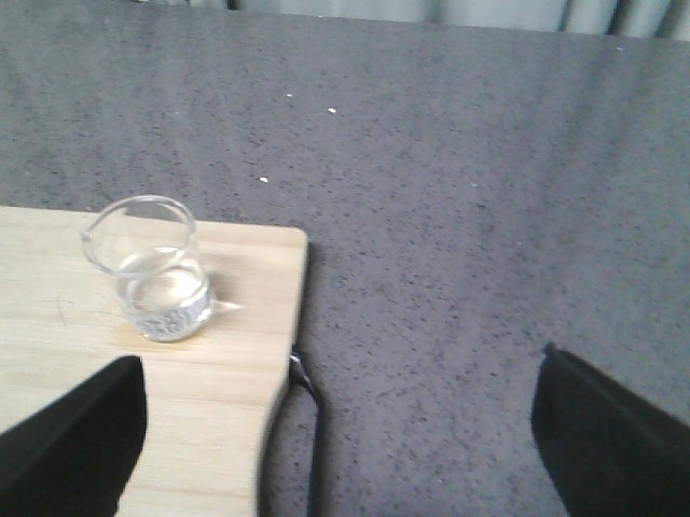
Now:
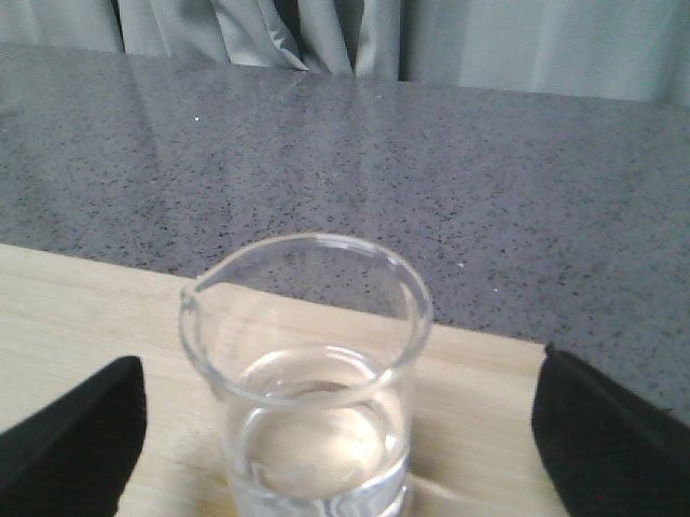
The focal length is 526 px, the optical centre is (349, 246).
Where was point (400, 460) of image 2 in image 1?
[202, 290]
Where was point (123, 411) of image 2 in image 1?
on the gripper
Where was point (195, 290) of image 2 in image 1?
[87, 231]
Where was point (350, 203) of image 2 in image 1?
[189, 138]
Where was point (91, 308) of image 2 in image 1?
[21, 239]
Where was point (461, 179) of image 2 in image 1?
[270, 110]
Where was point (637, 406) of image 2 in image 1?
on the gripper
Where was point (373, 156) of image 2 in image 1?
[206, 93]
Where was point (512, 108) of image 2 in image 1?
[316, 36]
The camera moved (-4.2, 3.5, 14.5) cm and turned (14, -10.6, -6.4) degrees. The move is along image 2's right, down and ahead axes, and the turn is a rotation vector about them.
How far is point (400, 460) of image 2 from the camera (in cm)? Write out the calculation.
Match in image 1: (202, 290)
Lens distortion: small
With the camera's turn undone = (202, 290) rotated by (-14, 10.6, 6.4) degrees = (287, 409)
Shift in x = 287 - 400 = -113 px
Pixels from centre = 287 - 349 = -62 px
Depth = (focal length * move right - pixels from centre * move ahead) / shift = (526 * (-4.2) - (-62) * 14.5) / (-113) = (-2209.2 - (-899)) / (-113) = -1310.2 / (-113) = 11.6 cm
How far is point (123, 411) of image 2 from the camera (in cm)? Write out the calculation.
Match in image 1: it moves with the camera, so can't triangulate
Depth ~ 10.3 cm
